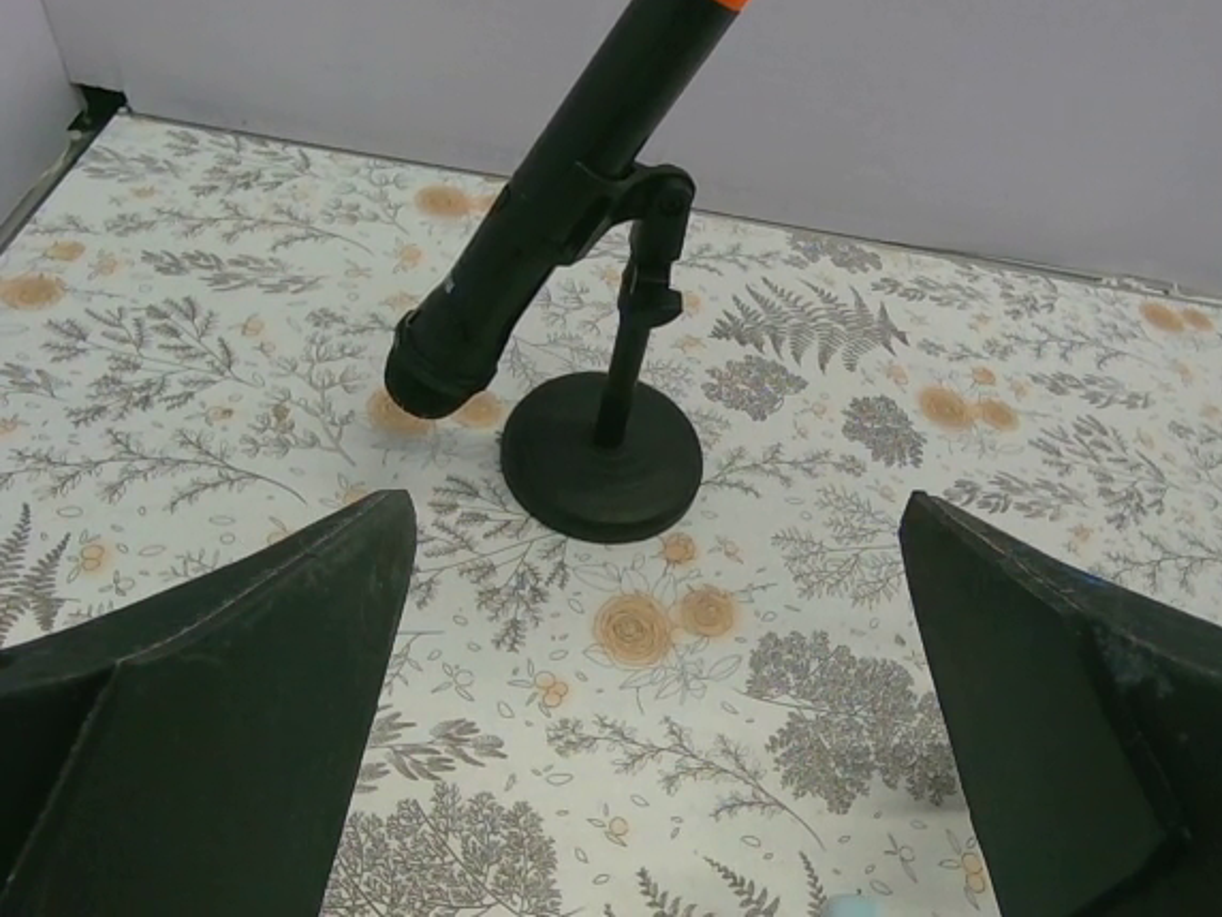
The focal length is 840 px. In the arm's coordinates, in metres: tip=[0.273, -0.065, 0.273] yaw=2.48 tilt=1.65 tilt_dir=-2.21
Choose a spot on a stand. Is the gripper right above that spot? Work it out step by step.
Stand: pixel (601, 456)
Going straight down, the gripper lands at: (504, 896)
Gap right in the picture: about 0.022 m
Gap up in the picture: about 0.213 m
Picture right, in the arm's axes = (cos(yaw), sin(yaw)) = (cos(2.48), sin(2.48)) = (-0.789, 0.614)
Picture up, in the arm's axes = (-sin(yaw), cos(yaw)) = (-0.614, -0.789)
Move = gap right * picture right + gap up * picture up = 0.022 * (-0.789, 0.614) + 0.213 * (-0.614, -0.789) = (-0.148, -0.155) m
New position = tip + move = (0.273, -0.065) + (-0.148, -0.155) = (0.125, -0.220) m
Length of the move = sqrt((-0.148)^2 + (-0.155)^2) = 0.214 m
Lined up (within 0.02 m)? 0.214 >= 0.02, so no
